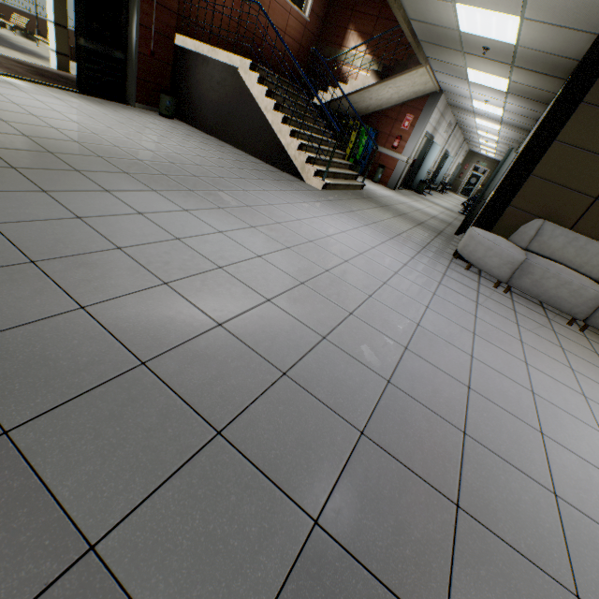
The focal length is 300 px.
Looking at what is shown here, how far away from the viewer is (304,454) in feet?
4.29

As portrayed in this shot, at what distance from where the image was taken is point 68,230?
6.89 feet

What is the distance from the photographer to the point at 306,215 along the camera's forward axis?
445cm

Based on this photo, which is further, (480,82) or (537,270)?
(480,82)

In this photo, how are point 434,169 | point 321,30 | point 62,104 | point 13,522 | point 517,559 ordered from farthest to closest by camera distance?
point 434,169 > point 321,30 > point 62,104 > point 517,559 > point 13,522

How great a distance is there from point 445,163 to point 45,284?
66.7 feet

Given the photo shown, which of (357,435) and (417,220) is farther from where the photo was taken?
(417,220)

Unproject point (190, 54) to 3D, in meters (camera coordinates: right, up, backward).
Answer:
(-2.64, 5.93, -7.25)

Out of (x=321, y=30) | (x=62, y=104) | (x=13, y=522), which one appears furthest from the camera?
(x=321, y=30)

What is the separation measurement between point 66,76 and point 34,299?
947 cm

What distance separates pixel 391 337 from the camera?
238 centimetres

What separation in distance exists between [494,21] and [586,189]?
115 inches

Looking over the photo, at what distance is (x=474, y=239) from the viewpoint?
15.8 feet

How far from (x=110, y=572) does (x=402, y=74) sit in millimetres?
10378

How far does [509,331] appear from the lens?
10.9 ft

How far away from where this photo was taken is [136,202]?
9.34 feet

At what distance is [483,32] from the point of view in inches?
198

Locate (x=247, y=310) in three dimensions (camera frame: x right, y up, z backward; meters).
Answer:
(-0.35, -0.07, -2.03)

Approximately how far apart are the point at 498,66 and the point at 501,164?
1.90 meters

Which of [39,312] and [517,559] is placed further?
[39,312]

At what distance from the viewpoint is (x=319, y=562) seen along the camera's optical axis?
3.30 ft

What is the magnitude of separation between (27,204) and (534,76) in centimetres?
845

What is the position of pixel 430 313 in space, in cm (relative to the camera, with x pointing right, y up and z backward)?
(133, -14, -303)
